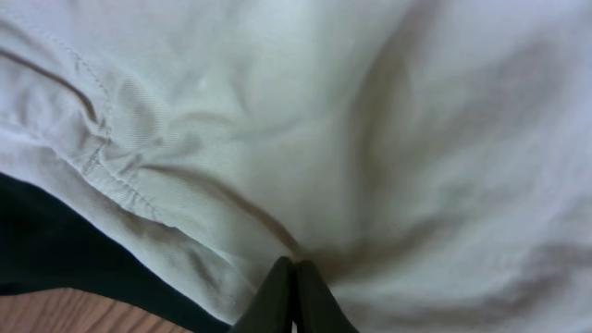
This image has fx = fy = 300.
1. What is the direct line distance between the spot at (234,75) and the spot at (399,93)?
Options: 36 mm | 55 mm
55 mm
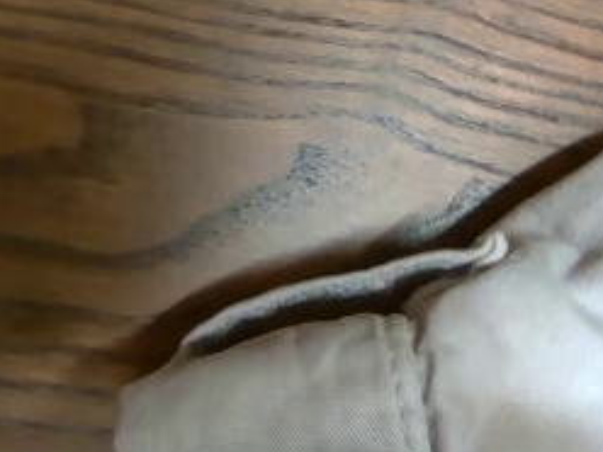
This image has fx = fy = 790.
2. What is the direct line distance between the spot at (300,380) and the spot at (256,227)?
Options: 55 mm | 33 mm
33 mm
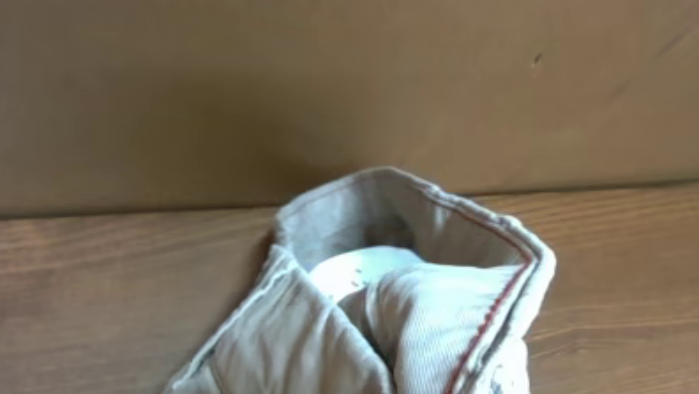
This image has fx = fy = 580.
3. What is the direct line distance between the spot at (595,378) and the spot at (641,310)?
Options: 289 mm | 104 mm | 174 mm
104 mm
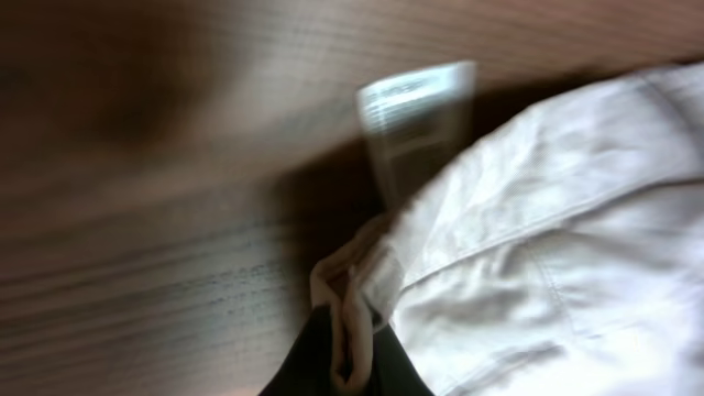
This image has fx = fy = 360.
4. What is the direct line distance between the spot at (505,365) and the spot at (667,323)?
Options: 41 mm | 75 mm | 251 mm | 137 mm
137 mm
